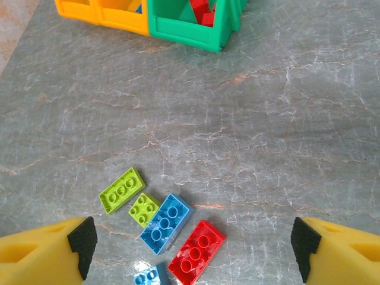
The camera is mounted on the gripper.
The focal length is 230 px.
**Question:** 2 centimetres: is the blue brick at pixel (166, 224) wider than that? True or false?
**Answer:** True

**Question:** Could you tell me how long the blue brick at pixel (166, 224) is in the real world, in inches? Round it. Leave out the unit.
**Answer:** 3

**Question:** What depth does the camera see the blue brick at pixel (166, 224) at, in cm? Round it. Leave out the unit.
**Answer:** 27

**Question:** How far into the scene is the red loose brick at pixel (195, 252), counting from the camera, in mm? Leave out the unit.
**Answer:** 253

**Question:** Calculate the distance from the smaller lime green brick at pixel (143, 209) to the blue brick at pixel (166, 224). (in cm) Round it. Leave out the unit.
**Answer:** 3

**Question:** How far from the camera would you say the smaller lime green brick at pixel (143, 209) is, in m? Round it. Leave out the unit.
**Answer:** 0.29

